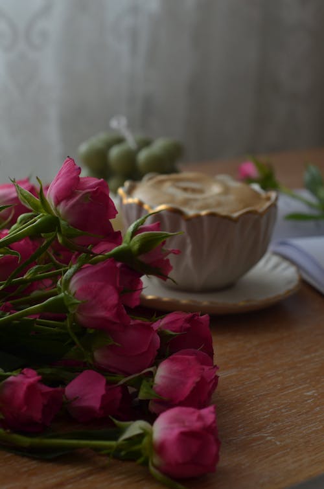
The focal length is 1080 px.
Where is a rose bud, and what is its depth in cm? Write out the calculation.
Location: (82, 204)
Edges: (59, 171), (116, 243)
Span in pixels = √((116 - 59)² + (243 - 171)²) = 92 px
Physical span ≈ 4.5 cm
Distance from the camera = focal length × physical span / span in pixels = 1080 × 4.5 / 92 = 52.8 cm
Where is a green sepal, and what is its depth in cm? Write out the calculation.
Location: (148, 241)
Edges: (130, 248), (180, 232)
Span in pixels = √((180 - 130)² + (248 - 232)²) = 52 px
Physical span ≈ 2.6 cm
Distance from the camera = focal length × physical span / span in pixels = 1080 × 2.6 / 52 = 54.0 cm
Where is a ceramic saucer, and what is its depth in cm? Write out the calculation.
Location: (232, 298)
Edges: (142, 304), (300, 278)
Span in pixels = √((300 - 142)² + (304 - 278)²) = 160 px
Physical span ≈ 11.0 cm
Distance from the camera = focal length × physical span / span in pixels = 1080 × 11.0 / 160 = 74.2 cm
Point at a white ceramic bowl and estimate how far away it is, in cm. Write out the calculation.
Location: (208, 239)
Edges: (124, 222), (265, 249)
Span in pixels = √((265 - 124)² + (249 - 222)²) = 144 px
Physical span ≈ 9.6 cm
Distance from the camera = focal length × physical span / span in pixels = 1080 × 9.6 / 144 = 72.0 cm
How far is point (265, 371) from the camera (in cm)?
63.6
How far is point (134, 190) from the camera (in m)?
0.751
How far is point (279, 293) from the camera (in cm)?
73.9
